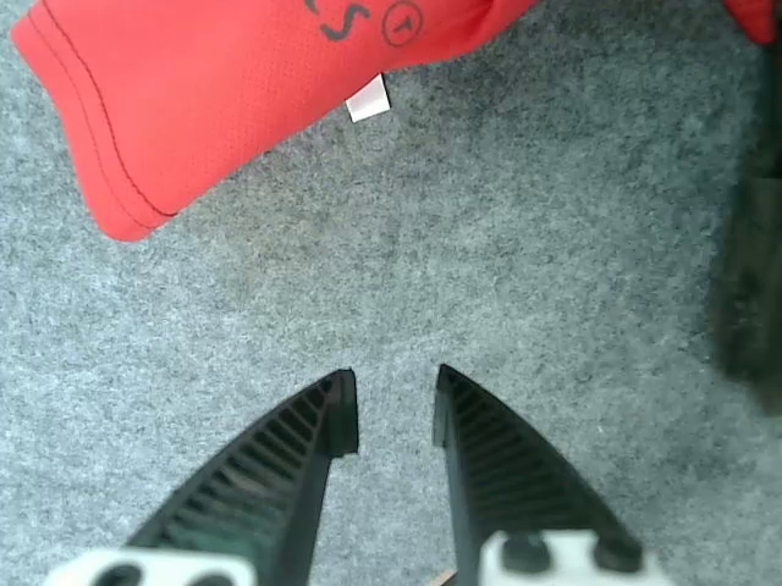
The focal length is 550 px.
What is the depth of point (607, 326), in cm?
22.0
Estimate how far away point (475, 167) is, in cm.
19.9
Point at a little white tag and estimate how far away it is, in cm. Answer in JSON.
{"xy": [367, 100], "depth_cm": 19.0}
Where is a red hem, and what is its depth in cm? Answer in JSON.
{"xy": [100, 134], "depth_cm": 15.2}
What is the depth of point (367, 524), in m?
0.252
